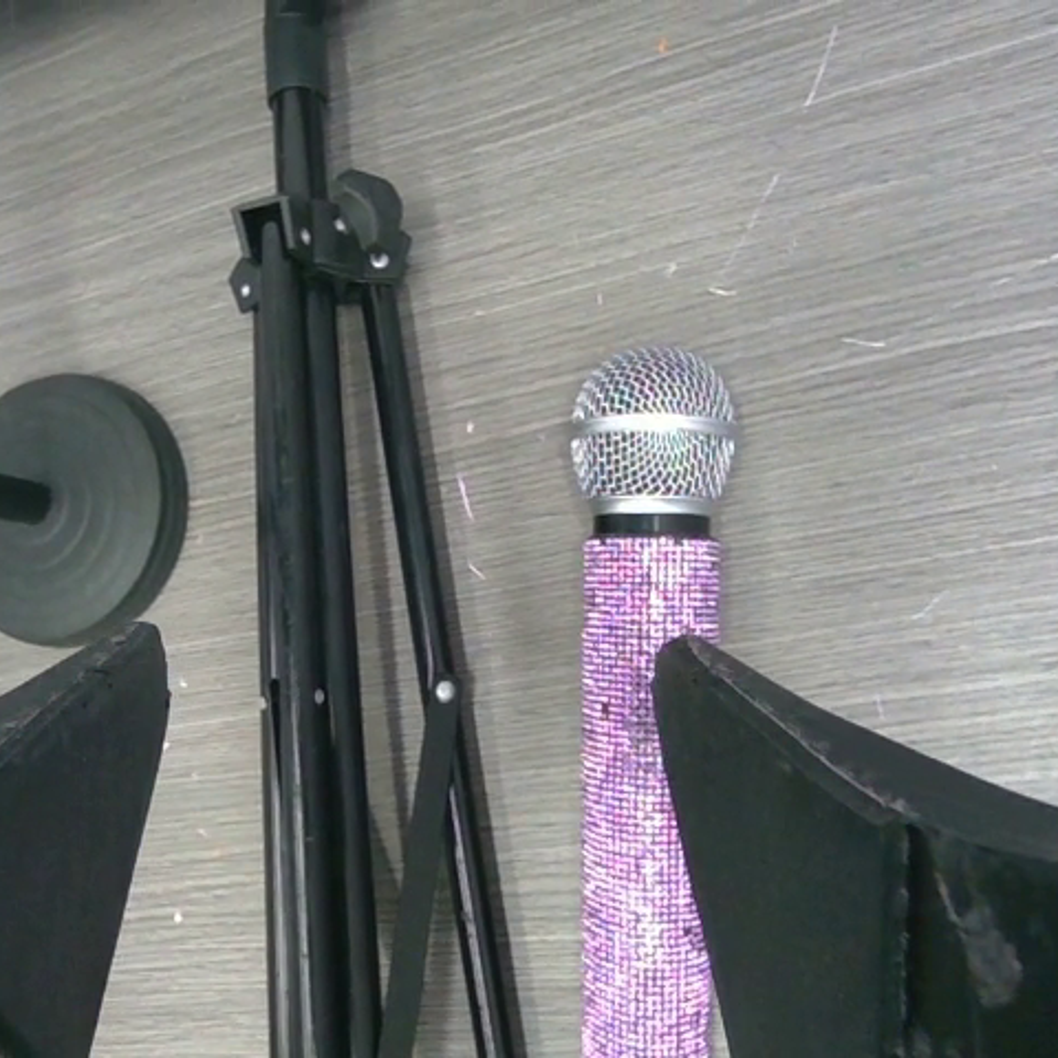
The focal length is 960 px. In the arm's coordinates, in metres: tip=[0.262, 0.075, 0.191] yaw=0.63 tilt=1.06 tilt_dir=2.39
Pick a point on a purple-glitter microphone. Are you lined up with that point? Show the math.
Purple-glitter microphone: at (655, 424)
Where the gripper would land if lowered vertically: (570, 671)
Gap right in the image ≈ 0.029 m
Gap up in the image ≈ 0.068 m
Image right, in the arm's axes = (cos(yaw), sin(yaw)) = (cos(0.63), sin(0.63)) = (0.808, 0.589)
Image up, in the arm's axes = (-sin(yaw), cos(yaw)) = (-0.589, 0.808)
Move = gap right × image right + gap up × image up = 0.029 × (0.808, 0.589) + 0.068 × (-0.589, 0.808) = (-0.017, 0.072) m
Target = tip + move = (0.262, 0.075) + (-0.017, 0.072) = (0.245, 0.147) m
Distance to move = √((-0.017)² + 0.072²) = 0.074 m
Lined up (within 0.02 m)? 0.074 ≥ 0.02, so no
